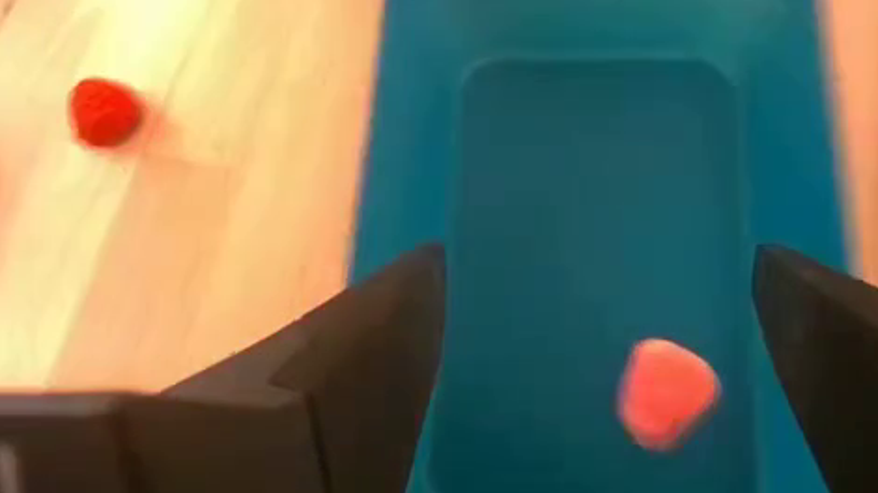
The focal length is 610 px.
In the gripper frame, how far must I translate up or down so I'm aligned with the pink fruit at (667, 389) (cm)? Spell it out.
six centimetres down

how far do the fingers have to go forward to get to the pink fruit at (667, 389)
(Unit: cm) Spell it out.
five centimetres

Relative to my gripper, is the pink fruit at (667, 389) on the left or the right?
right

